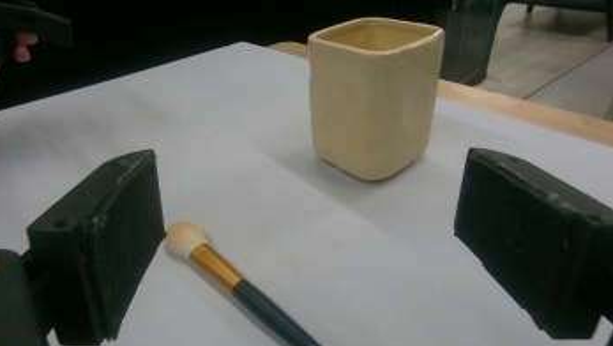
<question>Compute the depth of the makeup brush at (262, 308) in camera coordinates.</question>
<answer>21.3 cm</answer>
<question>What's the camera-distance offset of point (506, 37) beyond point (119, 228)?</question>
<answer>286.0 cm</answer>
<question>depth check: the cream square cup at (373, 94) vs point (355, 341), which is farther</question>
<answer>The cream square cup at (373, 94)</answer>
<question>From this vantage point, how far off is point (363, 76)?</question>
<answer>27.1 cm</answer>
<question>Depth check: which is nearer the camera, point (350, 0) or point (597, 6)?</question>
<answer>Point (350, 0)</answer>
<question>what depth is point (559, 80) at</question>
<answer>221.7 cm</answer>
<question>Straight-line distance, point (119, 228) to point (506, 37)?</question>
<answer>337.6 cm</answer>
